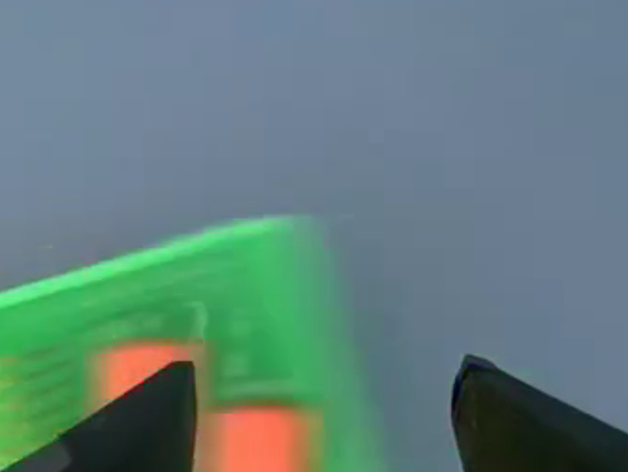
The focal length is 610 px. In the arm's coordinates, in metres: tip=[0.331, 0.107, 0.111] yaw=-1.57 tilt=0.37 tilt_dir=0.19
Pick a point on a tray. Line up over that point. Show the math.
Tray: pixel (301, 305)
Where the gripper would land: (320, 348)
Gap right in the picture ≈ -0.006 m
Gap up in the picture ≈ 0.016 m
Picture right, in the arm's axes = (cos(yaw), sin(yaw)) = (cos(-1.57), sin(-1.57)) = (0.001, -1.000)
Picture up, in the arm's axes = (-sin(yaw), cos(yaw)) = (1.000, 0.001)
Move = gap right · picture right + gap up · picture up = -0.006 · (0.001, -1.000) + 0.016 · (1.000, 0.001) = (0.016, 0.006) m
Goal = tip + move = (0.331, 0.107) + (0.016, 0.006) = (0.347, 0.113) m
Distance to move = √(0.016² + 0.006²) = 0.017 m
Lined up before the move (within 0.02 m)? 0.017 < 0.02, so yes
